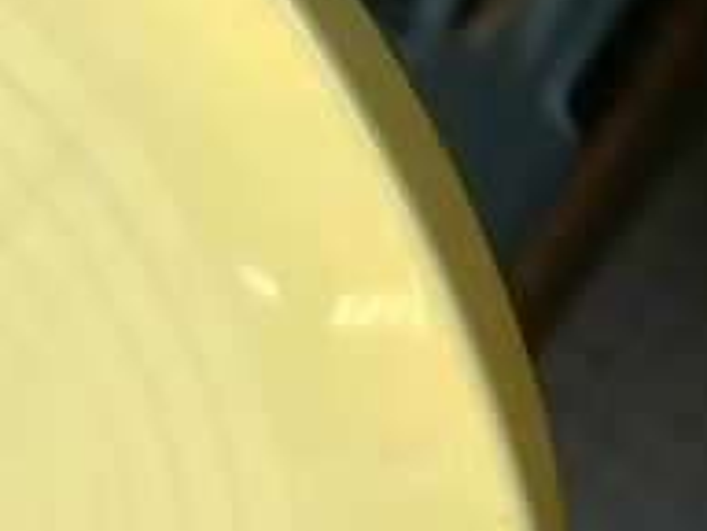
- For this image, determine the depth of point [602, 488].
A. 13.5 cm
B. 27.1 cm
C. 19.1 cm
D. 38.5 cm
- D
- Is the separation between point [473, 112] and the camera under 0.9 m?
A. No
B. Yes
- B
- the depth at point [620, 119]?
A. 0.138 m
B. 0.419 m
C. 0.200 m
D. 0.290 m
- B
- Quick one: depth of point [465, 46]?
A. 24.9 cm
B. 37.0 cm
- B
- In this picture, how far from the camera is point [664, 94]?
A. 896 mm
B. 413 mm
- B
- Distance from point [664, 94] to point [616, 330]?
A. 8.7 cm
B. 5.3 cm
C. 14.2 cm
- A
